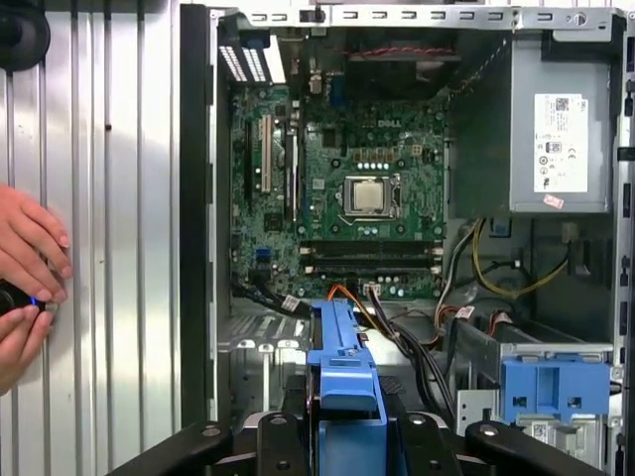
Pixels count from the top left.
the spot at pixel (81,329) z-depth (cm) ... 47.8
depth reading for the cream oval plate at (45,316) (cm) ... Not in the image
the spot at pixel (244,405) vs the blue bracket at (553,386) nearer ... blue bracket at (553,386)
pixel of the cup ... No cup in view
